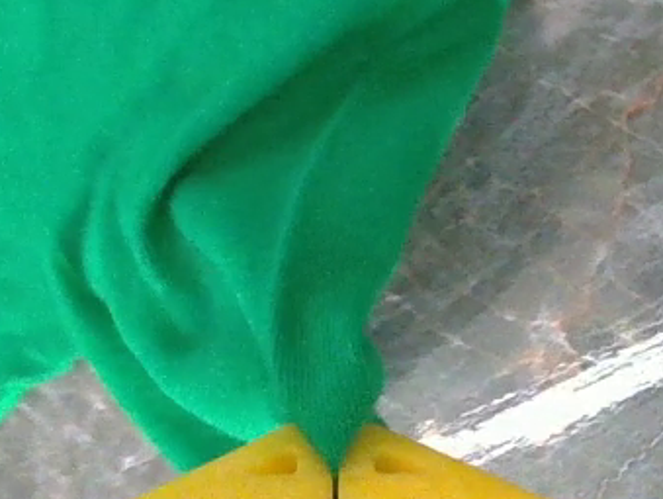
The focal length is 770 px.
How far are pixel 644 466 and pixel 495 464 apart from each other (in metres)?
0.035

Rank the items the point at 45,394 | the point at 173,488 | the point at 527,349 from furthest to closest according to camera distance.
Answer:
the point at 45,394 > the point at 527,349 > the point at 173,488

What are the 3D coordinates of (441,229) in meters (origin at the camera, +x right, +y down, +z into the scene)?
(0.026, -0.005, 0.180)

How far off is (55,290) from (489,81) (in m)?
0.141

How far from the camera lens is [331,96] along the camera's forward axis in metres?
0.172

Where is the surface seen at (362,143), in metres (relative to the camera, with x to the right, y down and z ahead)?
(0.007, -0.022, 0.159)

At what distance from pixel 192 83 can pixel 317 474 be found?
132 mm

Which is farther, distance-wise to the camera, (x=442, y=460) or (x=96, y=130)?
(x=96, y=130)

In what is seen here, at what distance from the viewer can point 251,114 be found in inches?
7.24

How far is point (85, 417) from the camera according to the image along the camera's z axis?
0.255 meters

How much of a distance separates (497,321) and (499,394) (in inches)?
0.76

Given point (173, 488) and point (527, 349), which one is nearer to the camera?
point (173, 488)

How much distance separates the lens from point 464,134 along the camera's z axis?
6.68 inches

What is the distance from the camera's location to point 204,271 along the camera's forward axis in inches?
7.71

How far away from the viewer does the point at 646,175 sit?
0.157m

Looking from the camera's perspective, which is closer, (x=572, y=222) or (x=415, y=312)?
(x=572, y=222)

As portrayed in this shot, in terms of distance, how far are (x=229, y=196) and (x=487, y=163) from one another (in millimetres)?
60

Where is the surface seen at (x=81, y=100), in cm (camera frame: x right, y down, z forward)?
(-6.9, -4.1, 20.8)

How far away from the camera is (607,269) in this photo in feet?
0.548

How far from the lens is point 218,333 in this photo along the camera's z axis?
0.638 ft

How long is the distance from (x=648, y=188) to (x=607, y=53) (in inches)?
1.16

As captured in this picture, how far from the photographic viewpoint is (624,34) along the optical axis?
14.9cm

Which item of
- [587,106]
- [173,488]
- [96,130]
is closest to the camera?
[173,488]
